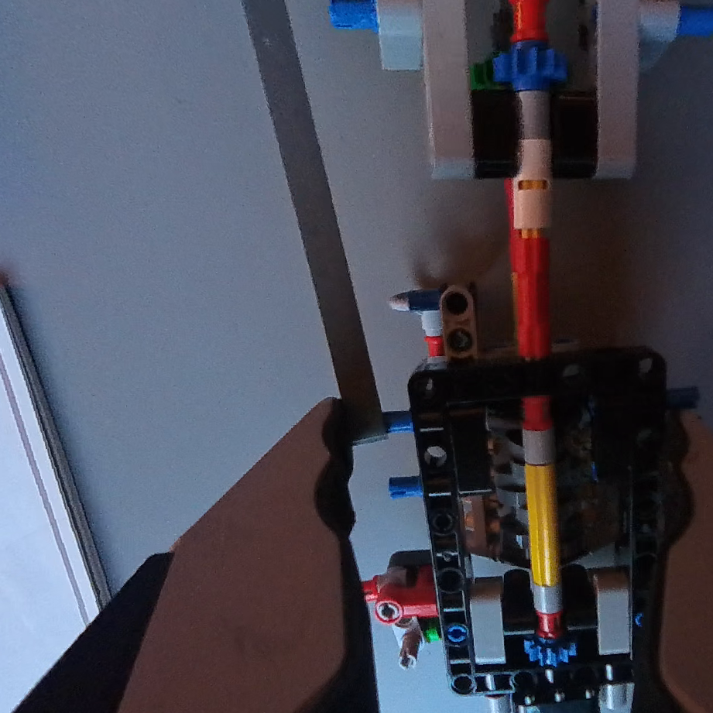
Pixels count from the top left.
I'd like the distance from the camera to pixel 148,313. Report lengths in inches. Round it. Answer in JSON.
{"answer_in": 8}
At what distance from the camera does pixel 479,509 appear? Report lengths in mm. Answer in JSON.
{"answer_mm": 143}
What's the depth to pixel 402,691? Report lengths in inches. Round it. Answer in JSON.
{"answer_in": 8}
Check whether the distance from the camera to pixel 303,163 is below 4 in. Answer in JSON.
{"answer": false}
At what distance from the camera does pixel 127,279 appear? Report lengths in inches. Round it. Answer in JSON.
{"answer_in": 8}
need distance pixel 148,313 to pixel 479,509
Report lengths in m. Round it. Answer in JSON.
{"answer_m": 0.12}
